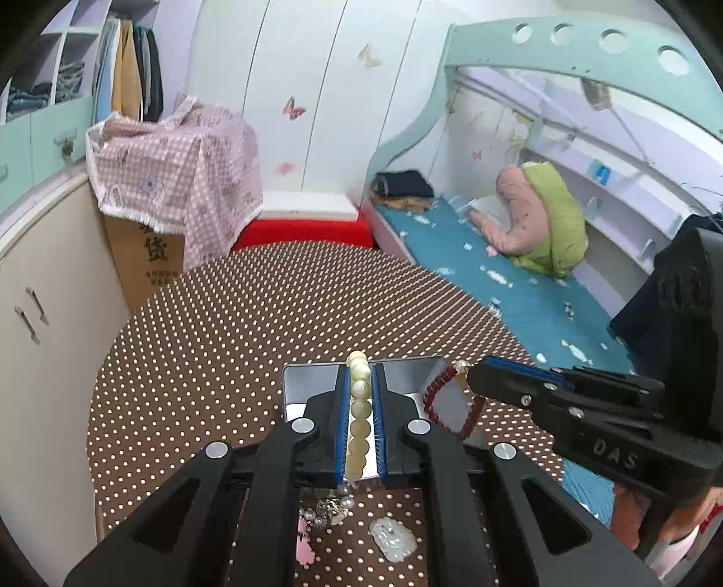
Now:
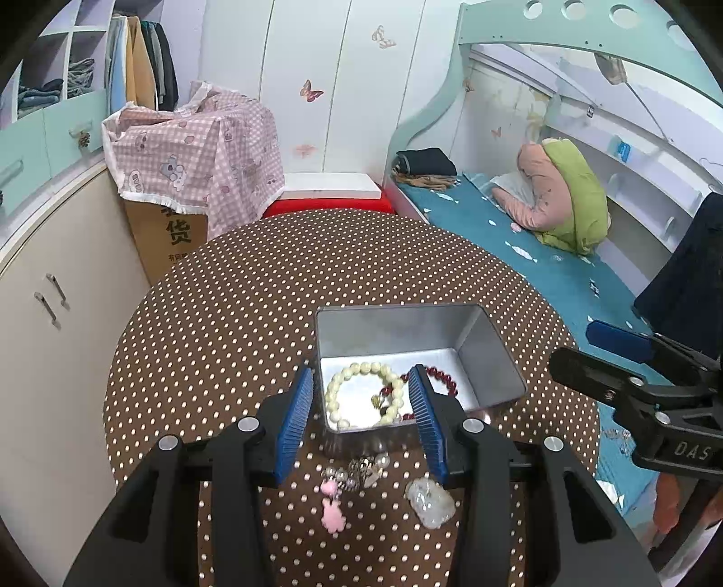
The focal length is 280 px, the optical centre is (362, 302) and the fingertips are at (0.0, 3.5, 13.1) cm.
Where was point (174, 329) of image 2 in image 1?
[150, 367]
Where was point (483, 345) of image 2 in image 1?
[445, 394]
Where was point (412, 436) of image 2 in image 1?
[376, 481]
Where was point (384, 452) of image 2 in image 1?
[349, 495]
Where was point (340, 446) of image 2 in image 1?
[307, 489]
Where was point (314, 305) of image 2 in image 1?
[284, 349]
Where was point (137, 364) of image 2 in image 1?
[116, 401]
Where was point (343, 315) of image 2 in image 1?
[308, 371]
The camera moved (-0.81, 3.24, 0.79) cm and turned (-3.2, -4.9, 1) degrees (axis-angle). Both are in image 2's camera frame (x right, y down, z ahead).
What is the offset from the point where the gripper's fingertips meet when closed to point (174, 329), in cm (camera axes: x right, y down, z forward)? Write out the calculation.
Match in image 1: (150, 367)
Lens distortion: too large to triangulate
Estimated depth ~ 25.0 cm
Right of the camera ~ -20.1 cm
Down from the camera ~ 2.9 cm
Offset = (right, down, depth) - fingertips = (-20.1, 2.9, 25.0) - (0.0, 3.5, 13.1) = (-20.1, -0.6, 11.9) cm
Between the fingers? no
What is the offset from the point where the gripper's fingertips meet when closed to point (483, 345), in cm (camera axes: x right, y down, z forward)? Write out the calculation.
Match in image 1: (445, 394)
Lens distortion: too large to triangulate
Estimated depth ~ 23.0 cm
Right of the camera ~ 10.7 cm
Down from the camera ~ 3.8 cm
Offset = (right, down, depth) - fingertips = (10.7, 3.8, 23.0) - (0.0, 3.5, 13.1) = (10.7, 0.3, 9.9) cm
Between the fingers? no
